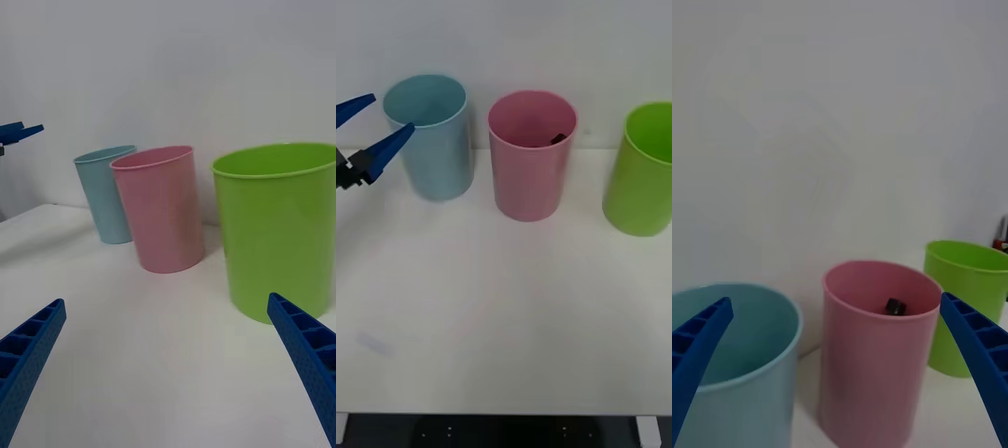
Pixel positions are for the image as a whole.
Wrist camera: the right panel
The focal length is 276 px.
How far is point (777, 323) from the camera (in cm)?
33.3
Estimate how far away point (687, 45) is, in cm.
28.4
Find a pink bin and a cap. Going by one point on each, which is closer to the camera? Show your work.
Pink bin: at (874, 364), depth ≈ 32.4 cm
Cap: at (895, 306), depth ≈ 44.2 cm
Depths: 32.4 < 44.2
Closer to the camera: pink bin
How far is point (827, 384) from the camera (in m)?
0.371
